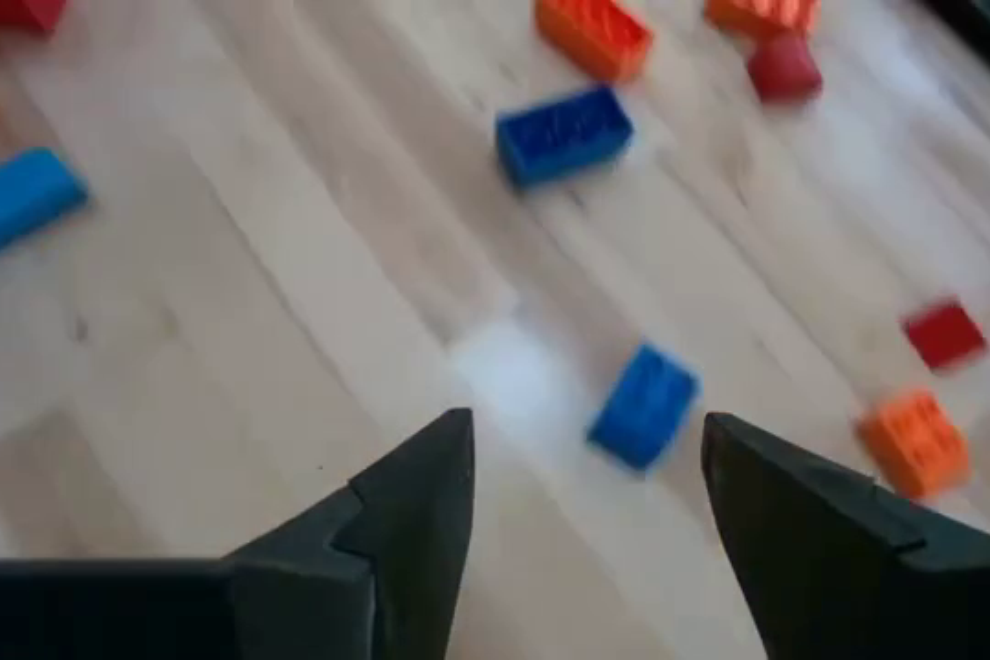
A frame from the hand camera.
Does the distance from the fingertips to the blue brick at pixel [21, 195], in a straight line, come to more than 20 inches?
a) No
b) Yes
a) No
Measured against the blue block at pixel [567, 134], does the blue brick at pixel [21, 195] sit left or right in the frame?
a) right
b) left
b) left
